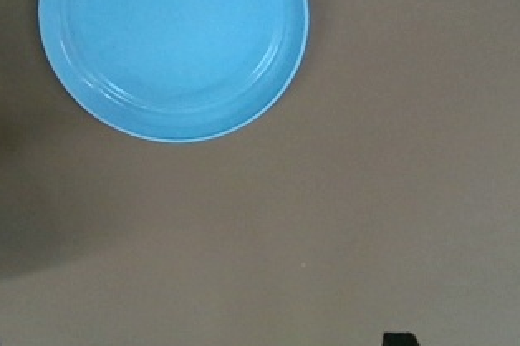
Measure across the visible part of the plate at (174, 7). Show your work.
Physical span: about 19.8 cm
Edges: (40, 14), (307, 14)
Span in pixels = 307 - 40 = 267 px
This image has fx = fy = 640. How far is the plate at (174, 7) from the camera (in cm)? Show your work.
Depth = focal length * physical span / span in pixels = 640 * 19.8 / 267 = 47.5 cm
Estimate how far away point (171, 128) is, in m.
0.523
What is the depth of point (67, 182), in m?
0.557
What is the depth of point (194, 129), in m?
0.524
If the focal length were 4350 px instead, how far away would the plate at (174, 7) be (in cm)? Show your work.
Depth = focal length * physical span / span in pixels = 4350 * 19.8 / 267 = 322.6 cm
